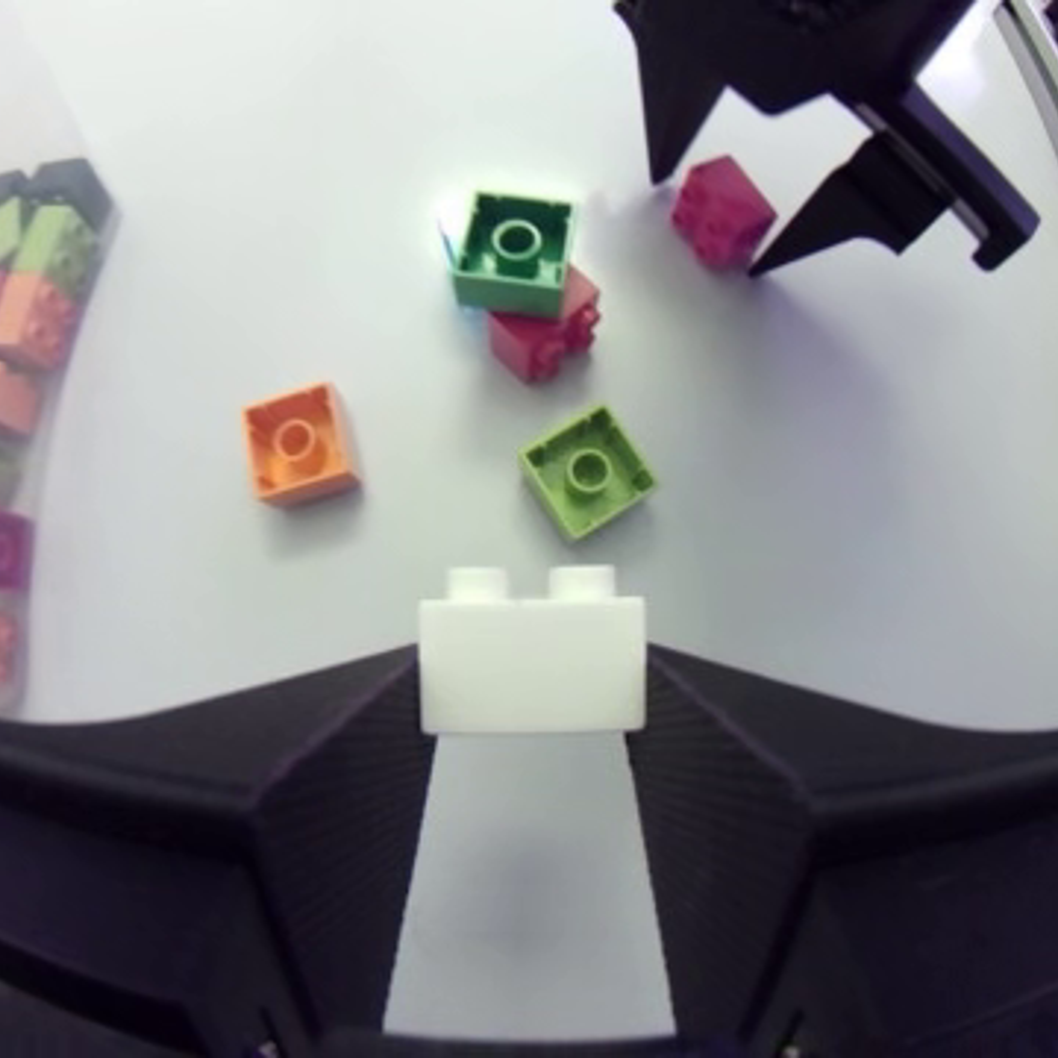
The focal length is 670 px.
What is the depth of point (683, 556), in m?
0.217
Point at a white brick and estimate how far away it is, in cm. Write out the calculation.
Position in the image: (533, 636)
Edges: (421, 652), (645, 648)
Size in the image = √((645 - 421)² + (652 - 648)²) = 224 px
Actual size ≈ 3.3 cm
Depth = focal length × actual size / size in the image = 670 × 3.3 / 224 = 9.9 cm
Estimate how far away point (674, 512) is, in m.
0.220
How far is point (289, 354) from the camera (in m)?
0.230
